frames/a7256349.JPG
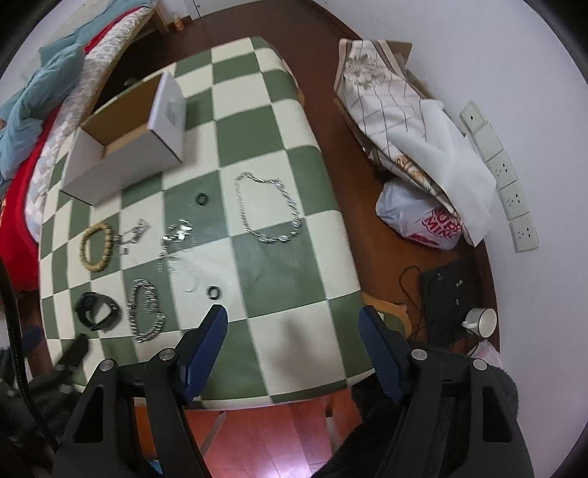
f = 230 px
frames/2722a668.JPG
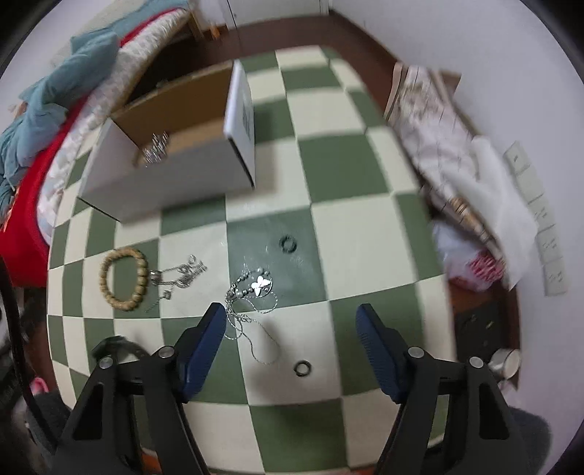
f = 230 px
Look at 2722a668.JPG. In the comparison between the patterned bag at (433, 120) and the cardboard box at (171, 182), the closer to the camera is the cardboard box.
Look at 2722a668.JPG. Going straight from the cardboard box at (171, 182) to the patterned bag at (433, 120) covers 66 cm.
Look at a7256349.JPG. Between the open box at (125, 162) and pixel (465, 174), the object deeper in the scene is pixel (465, 174).
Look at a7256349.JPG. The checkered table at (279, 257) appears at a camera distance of 21 cm.
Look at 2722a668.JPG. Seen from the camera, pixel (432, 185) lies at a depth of 46 cm.
